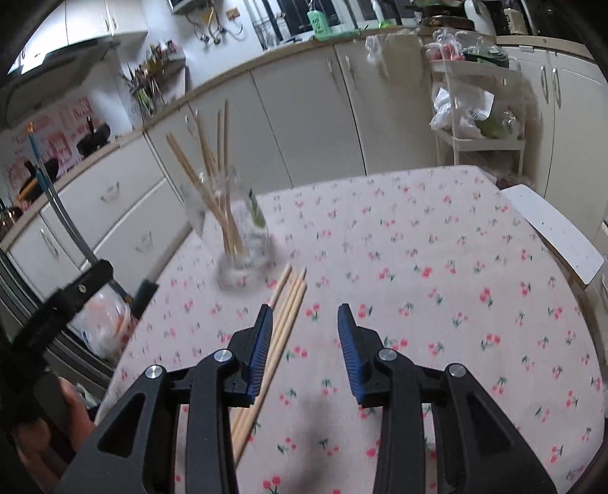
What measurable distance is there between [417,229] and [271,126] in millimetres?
939

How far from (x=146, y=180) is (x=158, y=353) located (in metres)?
1.240

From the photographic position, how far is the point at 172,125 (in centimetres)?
96.1

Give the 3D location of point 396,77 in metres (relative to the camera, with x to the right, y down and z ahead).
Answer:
(0.325, -0.633, 0.613)

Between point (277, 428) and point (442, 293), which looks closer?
point (277, 428)

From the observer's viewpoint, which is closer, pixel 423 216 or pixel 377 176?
pixel 423 216

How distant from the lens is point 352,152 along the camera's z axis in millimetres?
977

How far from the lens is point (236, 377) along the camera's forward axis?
2.77 inches

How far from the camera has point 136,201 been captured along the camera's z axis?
0.995 meters

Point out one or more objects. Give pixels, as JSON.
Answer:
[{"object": "white seat", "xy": [551, 231]}]

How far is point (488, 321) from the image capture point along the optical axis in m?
0.139

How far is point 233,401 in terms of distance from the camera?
65 millimetres

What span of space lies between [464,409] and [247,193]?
25.5 centimetres

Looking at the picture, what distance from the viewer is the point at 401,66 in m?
0.568

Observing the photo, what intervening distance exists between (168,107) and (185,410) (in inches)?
51.93

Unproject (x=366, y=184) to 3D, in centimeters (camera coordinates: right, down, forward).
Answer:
(9.3, -10.7, 33.9)

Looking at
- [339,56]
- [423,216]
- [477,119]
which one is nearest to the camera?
[423,216]

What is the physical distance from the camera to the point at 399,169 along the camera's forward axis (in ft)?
3.188
